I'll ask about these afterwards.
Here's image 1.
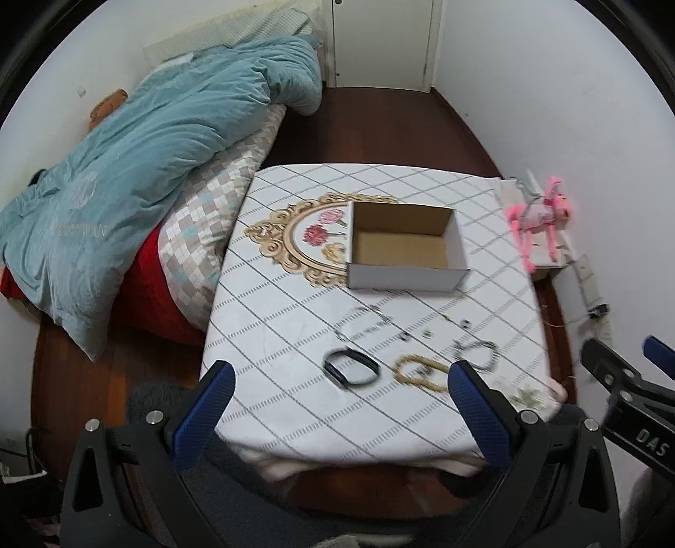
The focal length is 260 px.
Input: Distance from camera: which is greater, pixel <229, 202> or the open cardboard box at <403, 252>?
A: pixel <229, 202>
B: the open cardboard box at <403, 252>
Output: A
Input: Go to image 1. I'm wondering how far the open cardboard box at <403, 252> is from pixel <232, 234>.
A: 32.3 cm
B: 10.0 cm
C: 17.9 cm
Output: A
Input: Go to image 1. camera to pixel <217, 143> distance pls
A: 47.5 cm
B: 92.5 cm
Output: A
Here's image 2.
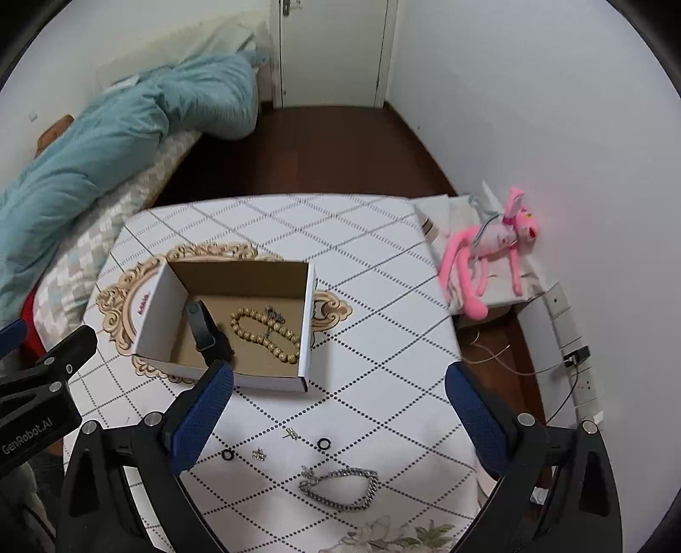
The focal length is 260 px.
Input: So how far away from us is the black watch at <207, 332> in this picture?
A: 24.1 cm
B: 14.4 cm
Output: A
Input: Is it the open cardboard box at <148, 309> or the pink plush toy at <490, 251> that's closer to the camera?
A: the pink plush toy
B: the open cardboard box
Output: B
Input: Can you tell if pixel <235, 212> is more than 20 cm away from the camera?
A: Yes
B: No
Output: A
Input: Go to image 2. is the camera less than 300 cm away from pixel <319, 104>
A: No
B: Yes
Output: B
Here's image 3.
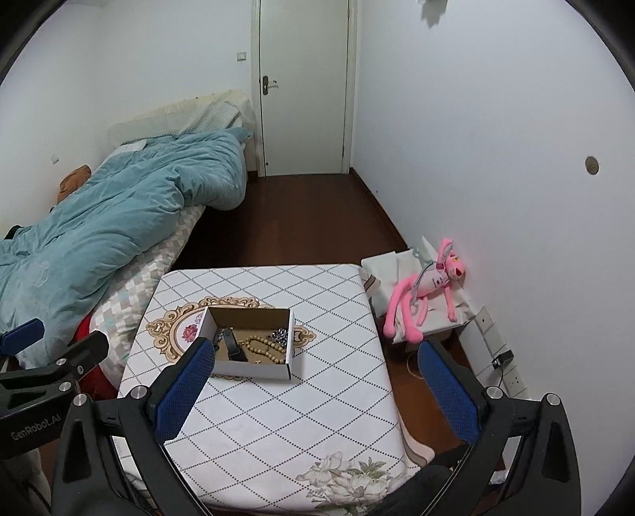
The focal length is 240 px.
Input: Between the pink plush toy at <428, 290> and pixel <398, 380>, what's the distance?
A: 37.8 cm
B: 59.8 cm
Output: A
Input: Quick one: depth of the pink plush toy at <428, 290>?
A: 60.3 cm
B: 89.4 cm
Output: B
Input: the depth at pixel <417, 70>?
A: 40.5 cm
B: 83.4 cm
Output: B
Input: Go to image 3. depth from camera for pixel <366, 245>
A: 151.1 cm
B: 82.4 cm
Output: A
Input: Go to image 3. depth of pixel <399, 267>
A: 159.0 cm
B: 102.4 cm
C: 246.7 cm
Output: B
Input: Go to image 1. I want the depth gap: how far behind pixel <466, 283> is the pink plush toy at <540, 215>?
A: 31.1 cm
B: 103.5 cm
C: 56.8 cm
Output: A
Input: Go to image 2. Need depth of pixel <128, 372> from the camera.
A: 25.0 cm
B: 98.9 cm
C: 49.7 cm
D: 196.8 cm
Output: A
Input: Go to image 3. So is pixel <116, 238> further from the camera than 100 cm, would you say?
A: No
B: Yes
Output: A
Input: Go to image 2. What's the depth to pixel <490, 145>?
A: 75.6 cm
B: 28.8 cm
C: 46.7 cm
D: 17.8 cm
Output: A
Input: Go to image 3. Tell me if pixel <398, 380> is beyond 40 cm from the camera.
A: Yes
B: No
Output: A
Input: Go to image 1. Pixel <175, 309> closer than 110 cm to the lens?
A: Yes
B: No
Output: A
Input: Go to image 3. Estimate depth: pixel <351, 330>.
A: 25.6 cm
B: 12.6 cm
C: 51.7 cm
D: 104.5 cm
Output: C
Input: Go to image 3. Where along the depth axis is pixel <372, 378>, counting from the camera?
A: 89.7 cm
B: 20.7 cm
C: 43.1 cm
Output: C
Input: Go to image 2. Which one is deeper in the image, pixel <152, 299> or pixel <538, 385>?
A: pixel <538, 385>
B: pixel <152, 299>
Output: A
